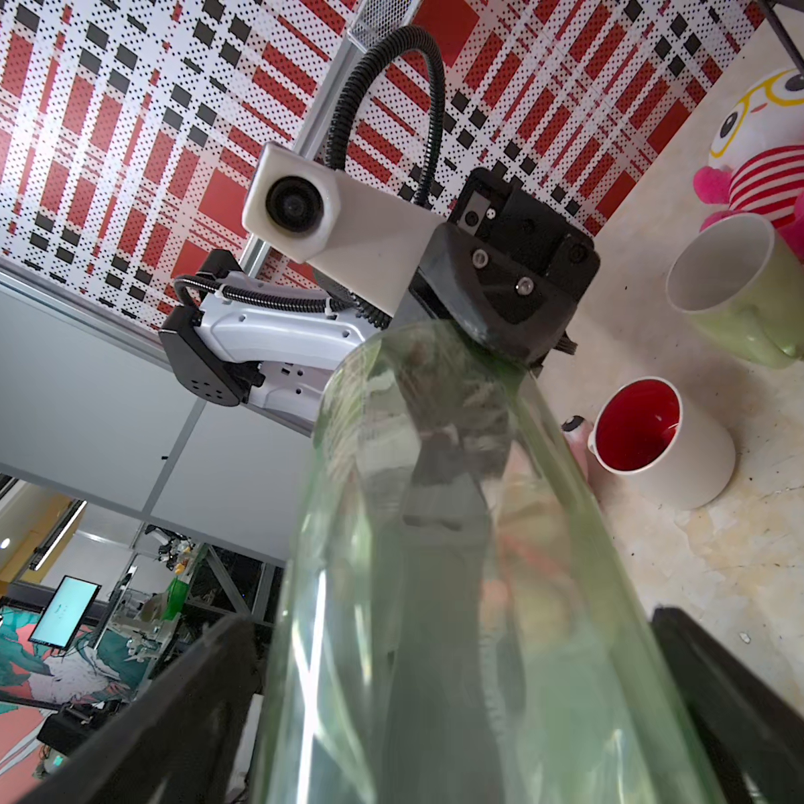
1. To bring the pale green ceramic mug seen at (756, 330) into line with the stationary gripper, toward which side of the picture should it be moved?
left
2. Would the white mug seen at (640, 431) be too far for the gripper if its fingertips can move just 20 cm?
yes
